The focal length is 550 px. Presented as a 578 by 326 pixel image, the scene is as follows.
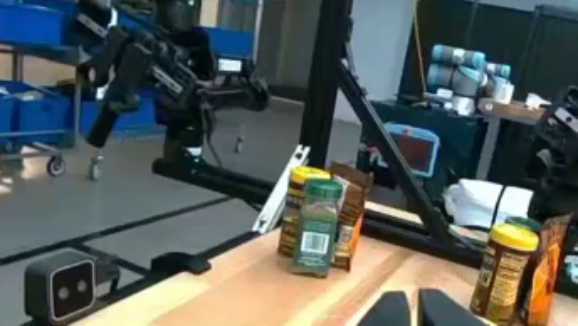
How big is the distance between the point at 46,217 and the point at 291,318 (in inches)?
112.57

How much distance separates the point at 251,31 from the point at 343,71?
13.266 ft

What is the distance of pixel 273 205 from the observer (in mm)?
771

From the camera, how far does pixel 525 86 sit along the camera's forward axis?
445.8cm

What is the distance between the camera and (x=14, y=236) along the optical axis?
2.76 metres

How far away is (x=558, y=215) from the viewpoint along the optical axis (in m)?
0.63

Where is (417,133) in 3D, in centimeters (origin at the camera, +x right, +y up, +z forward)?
(65.9, 14.8, 274.5)

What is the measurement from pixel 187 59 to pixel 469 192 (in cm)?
183.3

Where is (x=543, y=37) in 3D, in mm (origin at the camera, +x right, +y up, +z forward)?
(2120, 1045, 4421)

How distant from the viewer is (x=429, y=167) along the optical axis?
276.2 centimetres

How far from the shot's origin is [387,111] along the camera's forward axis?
2.88m

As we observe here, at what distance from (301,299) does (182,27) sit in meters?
0.51

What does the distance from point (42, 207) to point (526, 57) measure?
373.2 centimetres

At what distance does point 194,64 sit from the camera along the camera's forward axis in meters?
0.90

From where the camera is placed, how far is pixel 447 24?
4791mm

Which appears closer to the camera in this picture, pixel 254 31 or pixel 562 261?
pixel 562 261

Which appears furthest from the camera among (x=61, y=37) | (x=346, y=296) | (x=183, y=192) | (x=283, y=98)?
(x=283, y=98)

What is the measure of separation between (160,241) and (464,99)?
175.3cm

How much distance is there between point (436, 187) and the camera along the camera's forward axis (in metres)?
2.82

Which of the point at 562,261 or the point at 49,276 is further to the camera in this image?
the point at 562,261

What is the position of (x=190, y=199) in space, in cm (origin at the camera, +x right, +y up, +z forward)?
(-64.2, -24.9, 371.6)

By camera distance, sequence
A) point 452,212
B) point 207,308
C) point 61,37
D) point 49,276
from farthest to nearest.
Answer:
point 61,37 → point 452,212 → point 207,308 → point 49,276

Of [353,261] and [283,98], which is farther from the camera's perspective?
[283,98]
